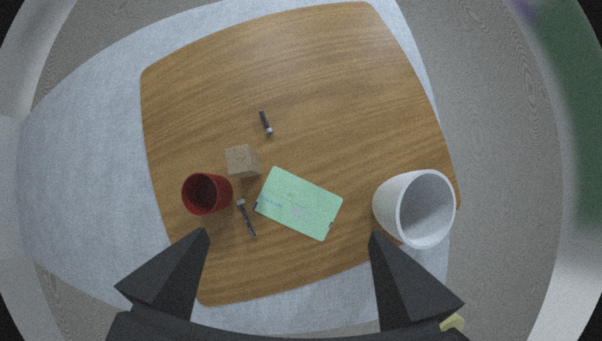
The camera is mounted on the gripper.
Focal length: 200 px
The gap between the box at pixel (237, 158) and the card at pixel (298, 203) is 0.3 in.
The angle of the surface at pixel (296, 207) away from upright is 90°.
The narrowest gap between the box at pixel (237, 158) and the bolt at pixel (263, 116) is 0.8 in.
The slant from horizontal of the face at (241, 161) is 0°.
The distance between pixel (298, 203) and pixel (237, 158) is 3.4 in.
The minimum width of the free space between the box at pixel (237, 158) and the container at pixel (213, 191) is 0.6 in.
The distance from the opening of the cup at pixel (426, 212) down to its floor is 2.9 in.
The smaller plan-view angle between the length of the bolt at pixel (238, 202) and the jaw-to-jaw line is 68°.
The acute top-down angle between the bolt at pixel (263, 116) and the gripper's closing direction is 66°.
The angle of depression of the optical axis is 86°.
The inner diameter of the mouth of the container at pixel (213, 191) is 1.5 in.
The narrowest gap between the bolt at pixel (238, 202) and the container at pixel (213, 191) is 0.2 in.
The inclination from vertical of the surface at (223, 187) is 0°.
